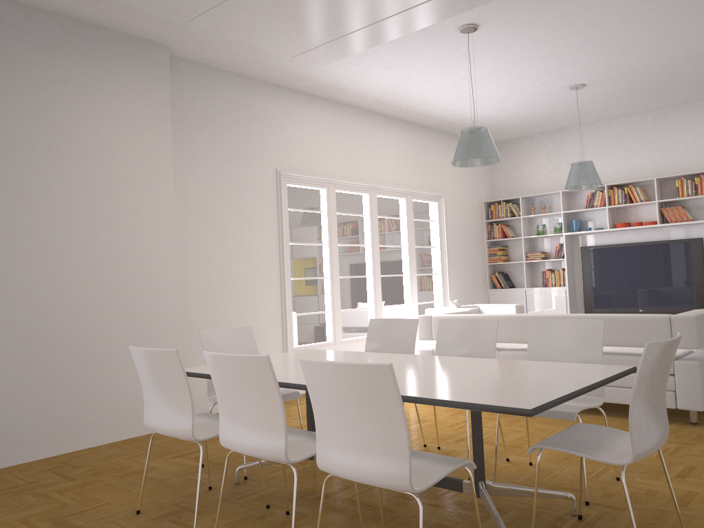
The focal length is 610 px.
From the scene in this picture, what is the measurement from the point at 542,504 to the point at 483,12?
3.97 metres

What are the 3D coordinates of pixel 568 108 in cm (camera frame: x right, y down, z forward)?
(301, -198, 848)

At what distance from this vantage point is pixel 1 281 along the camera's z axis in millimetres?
4475

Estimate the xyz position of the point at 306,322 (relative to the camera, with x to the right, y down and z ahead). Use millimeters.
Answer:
(-529, 827, 7049)

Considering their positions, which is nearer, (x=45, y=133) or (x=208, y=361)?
(x=208, y=361)

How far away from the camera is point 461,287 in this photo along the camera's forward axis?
9503 mm

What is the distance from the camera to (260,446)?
8.78ft

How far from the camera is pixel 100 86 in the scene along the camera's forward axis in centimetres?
515

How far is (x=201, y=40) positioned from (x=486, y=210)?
237 inches

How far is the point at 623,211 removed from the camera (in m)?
8.96

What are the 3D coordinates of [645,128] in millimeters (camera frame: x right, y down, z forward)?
(4256, -1776, 8847)

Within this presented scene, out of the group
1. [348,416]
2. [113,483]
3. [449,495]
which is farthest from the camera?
[113,483]

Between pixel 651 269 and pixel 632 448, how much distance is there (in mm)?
7024

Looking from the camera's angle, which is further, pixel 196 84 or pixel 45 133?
pixel 196 84

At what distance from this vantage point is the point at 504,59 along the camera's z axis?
6436mm

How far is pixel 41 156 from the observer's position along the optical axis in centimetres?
475

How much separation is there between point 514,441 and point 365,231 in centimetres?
397

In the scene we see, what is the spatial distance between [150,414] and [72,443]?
1.94 metres

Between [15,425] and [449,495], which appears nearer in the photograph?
[449,495]

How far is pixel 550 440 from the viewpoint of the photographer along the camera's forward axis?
2674 mm

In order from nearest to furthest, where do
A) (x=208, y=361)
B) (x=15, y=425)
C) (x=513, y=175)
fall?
(x=208, y=361)
(x=15, y=425)
(x=513, y=175)

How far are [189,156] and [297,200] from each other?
1.51 m

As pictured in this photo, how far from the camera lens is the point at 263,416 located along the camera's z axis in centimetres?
268
